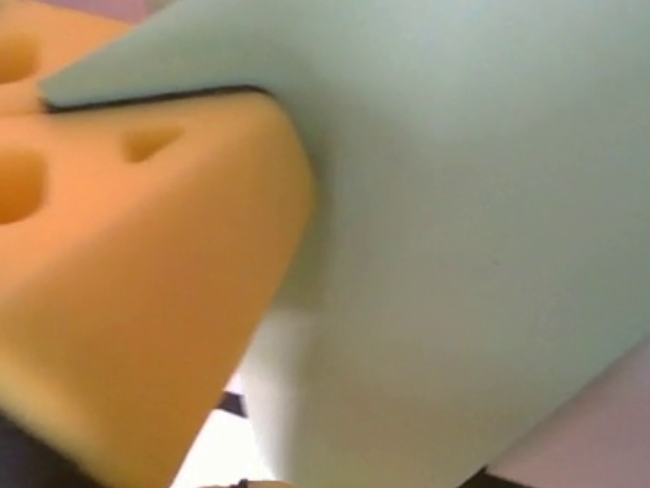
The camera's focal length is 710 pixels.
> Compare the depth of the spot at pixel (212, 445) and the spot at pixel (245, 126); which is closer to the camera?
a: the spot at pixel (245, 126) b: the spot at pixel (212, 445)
a: the spot at pixel (245, 126)
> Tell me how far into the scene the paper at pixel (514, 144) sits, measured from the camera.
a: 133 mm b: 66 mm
b: 66 mm
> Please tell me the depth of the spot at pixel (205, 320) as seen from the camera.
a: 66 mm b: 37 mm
a: 66 mm
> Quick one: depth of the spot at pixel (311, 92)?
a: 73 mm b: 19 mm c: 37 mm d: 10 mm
a: 73 mm
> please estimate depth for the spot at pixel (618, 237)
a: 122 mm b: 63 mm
b: 63 mm
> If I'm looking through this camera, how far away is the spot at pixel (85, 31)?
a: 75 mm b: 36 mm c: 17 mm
a: 75 mm
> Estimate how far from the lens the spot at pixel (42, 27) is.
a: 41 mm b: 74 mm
b: 74 mm
